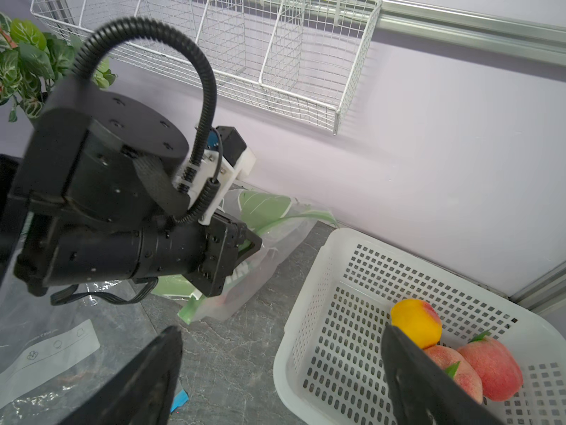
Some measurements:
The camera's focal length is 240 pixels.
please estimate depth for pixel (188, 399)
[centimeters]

32.6

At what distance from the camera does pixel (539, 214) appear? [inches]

15.3

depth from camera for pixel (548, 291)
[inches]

17.8

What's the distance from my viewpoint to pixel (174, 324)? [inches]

15.1

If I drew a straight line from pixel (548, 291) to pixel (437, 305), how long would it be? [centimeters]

24.2

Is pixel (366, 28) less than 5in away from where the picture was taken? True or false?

False

